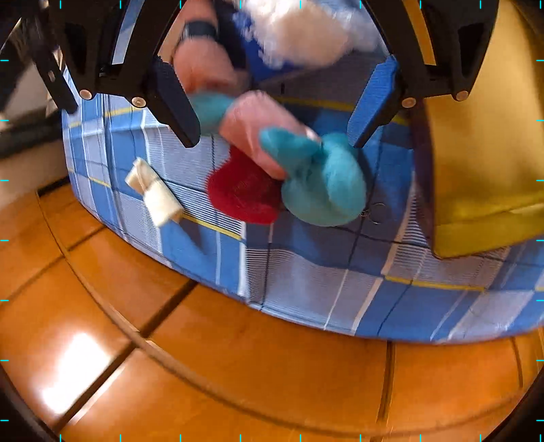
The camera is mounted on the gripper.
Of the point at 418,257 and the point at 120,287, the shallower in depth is the point at 418,257.
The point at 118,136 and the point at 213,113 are 0.292 metres apart.
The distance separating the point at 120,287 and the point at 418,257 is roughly 0.508 metres.
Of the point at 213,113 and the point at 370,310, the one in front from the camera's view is the point at 213,113.
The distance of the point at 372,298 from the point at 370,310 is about 0.024 metres.
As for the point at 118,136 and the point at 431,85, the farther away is the point at 118,136.
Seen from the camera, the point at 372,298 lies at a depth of 0.216 metres.
